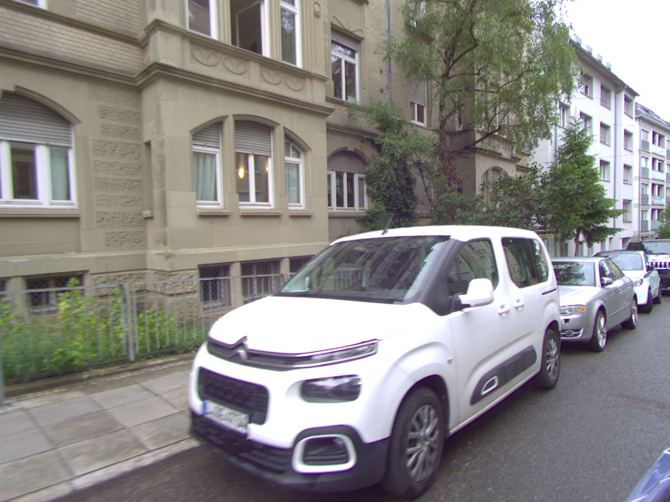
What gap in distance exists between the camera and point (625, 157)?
3395 centimetres

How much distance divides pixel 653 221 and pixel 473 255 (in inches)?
2136

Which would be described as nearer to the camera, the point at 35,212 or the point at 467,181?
the point at 35,212

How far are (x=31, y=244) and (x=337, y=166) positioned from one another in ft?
26.5

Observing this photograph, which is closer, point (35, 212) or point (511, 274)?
point (511, 274)

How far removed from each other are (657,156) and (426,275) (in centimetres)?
5863

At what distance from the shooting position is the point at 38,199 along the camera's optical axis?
294 inches

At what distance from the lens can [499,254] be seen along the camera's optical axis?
3.78 m

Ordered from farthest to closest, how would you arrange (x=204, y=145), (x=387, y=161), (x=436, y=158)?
(x=436, y=158), (x=387, y=161), (x=204, y=145)

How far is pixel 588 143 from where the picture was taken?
24.3 metres

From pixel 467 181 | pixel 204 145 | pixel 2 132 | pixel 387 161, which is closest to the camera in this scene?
pixel 2 132

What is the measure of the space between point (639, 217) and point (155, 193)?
1959 inches

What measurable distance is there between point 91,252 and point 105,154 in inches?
71.1

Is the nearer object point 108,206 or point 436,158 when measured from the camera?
point 108,206

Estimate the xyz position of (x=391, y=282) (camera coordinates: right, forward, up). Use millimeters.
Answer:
(660, 4824, -351)

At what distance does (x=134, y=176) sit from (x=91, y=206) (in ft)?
3.21

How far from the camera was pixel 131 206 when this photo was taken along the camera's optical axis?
8310mm

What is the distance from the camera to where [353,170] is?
13.4m

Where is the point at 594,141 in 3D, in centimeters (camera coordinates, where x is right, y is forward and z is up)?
(1908, 3008, 773)

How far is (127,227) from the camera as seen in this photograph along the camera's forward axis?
8279 millimetres

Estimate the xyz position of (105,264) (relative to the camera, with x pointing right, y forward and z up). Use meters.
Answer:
(-4.28, 7.87, -0.25)

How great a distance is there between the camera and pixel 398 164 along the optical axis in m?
14.5

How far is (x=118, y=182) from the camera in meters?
8.15
